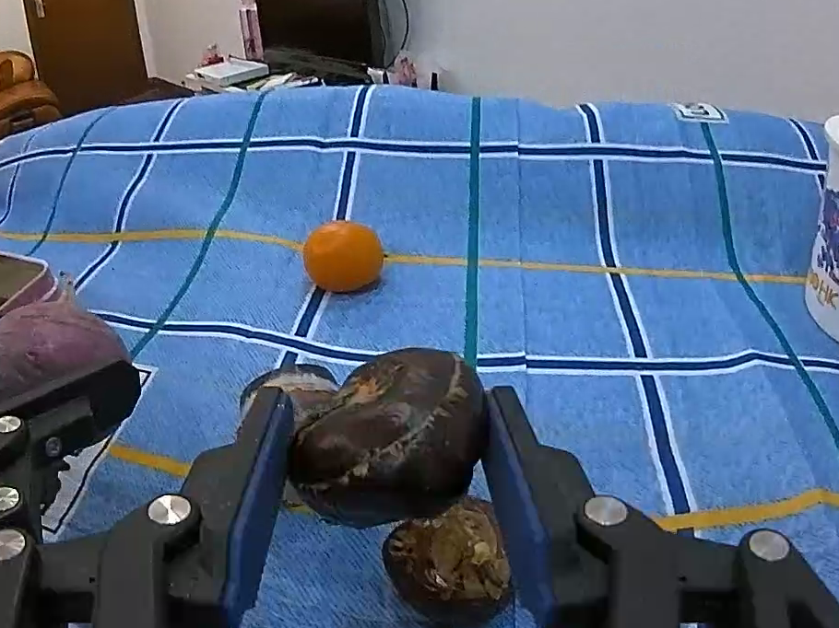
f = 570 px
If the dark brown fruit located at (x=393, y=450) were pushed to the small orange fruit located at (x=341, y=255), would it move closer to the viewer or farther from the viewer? farther
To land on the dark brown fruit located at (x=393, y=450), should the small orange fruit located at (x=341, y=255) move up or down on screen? down
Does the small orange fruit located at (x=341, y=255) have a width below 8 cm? yes
